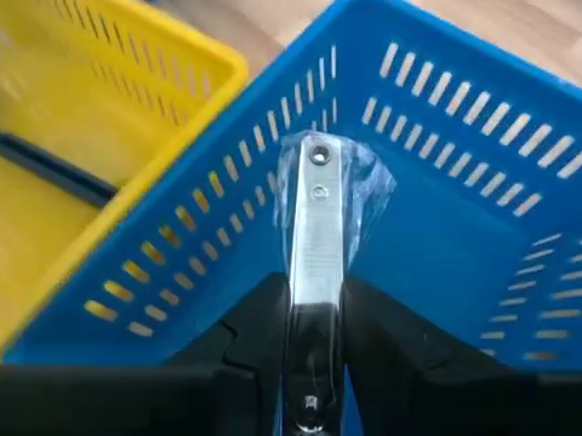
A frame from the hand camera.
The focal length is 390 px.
Prompt: Distance of point (496,177) from the lens? No need to be exact. Use a full sentence.
Response: The estimated depth of point (496,177) from the camera is 146 mm.

Prompt: depth of point (400,114)
No need to be exact. Use a full sentence.
Response: The distance from the camera to point (400,114) comes out to 154 mm.

Prompt: What depth would a depth sensor at the camera report for point (183,53)? No need to be exact. Use a full sentence.
Response: The range from the camera to point (183,53) is 127 mm.

Prompt: point (103,191) further from lens than point (90,323)
Response: Yes

Prompt: How far back from the lens is point (73,230)? No need to be exact. Use a full sentence.
Response: Seen from the camera, point (73,230) lies at a depth of 157 mm.

Prompt: Would you say point (100,33) sits under 80 mm away from the camera?
Response: No

Prompt: What's the as-the-crow-flies distance from point (103,191) to point (400,114)? No need to be exact. Use a full sentence.
Response: The estimated distance from point (400,114) to point (103,191) is 122 mm.

